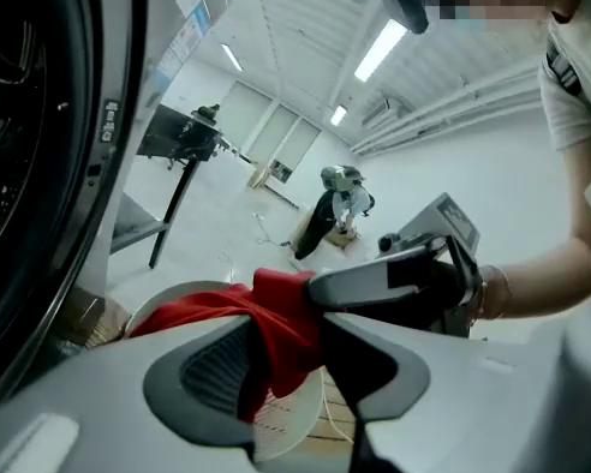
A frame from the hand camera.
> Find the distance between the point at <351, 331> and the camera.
about 0.3ft
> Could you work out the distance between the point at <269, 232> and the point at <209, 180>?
about 4.6ft
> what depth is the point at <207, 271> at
about 4.0ft
